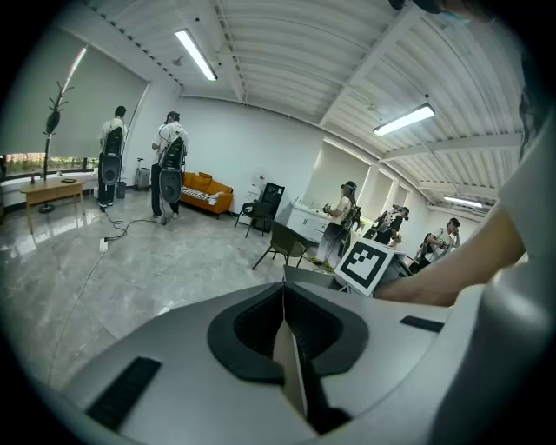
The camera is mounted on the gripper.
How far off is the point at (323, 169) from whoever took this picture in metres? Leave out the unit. 3.05
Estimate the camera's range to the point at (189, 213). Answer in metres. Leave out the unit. 2.27
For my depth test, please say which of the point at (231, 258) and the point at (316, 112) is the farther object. point at (316, 112)
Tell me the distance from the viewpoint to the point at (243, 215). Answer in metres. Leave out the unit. 2.82
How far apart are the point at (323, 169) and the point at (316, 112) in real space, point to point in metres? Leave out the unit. 1.33
